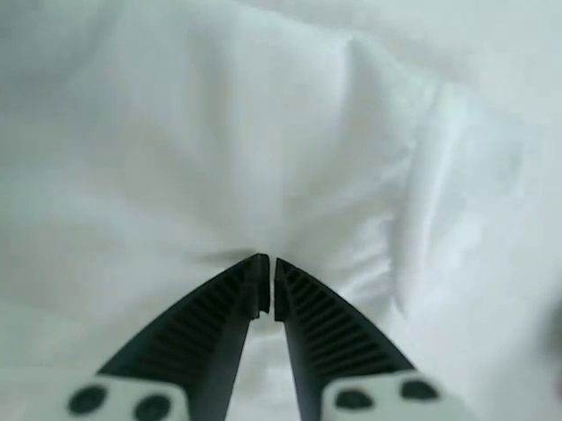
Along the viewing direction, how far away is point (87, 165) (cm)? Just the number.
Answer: 12.3
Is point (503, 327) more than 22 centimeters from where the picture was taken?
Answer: No
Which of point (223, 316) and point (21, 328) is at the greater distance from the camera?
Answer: point (21, 328)
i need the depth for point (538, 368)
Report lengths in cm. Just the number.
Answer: 14.2
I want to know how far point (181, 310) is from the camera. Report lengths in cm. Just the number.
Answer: 10.2
